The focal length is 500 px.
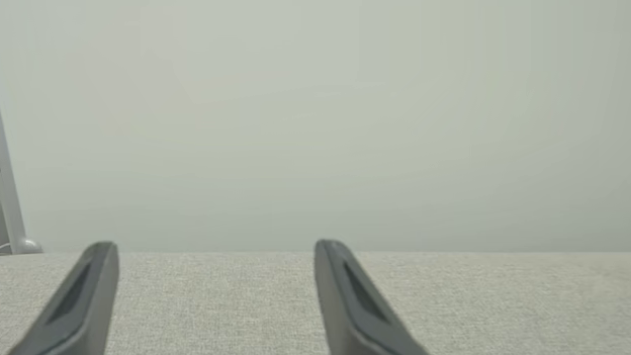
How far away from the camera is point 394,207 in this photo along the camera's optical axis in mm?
752

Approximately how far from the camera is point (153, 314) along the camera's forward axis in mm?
363

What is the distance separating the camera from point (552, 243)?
2.655ft

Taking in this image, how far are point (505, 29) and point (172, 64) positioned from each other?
1.334ft

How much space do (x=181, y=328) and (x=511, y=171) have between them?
0.552m

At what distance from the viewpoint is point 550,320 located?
0.408 meters

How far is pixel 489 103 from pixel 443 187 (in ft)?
0.404

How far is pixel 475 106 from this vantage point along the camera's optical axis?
2.327ft

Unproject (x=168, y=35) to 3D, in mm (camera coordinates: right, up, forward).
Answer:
(-184, 180, 615)

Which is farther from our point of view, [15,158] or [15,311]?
[15,158]

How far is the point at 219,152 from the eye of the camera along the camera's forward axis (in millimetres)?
683

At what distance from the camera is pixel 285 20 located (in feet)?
2.067

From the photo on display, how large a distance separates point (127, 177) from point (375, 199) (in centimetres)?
35.7

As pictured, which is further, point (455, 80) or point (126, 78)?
point (455, 80)

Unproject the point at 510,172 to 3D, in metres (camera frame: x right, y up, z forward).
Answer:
(0.259, 0.004, 0.755)

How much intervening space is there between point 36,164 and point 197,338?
0.466 metres

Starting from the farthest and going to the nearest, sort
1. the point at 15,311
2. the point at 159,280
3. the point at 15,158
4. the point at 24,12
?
the point at 15,158 > the point at 24,12 > the point at 159,280 > the point at 15,311

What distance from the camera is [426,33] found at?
663mm

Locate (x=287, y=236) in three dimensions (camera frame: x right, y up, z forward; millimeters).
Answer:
(-41, -88, 747)

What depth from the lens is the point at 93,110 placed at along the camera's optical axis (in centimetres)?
63.6

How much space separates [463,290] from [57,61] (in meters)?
0.546

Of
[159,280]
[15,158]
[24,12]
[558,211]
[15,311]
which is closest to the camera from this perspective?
[15,311]

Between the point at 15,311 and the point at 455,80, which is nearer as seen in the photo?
the point at 15,311
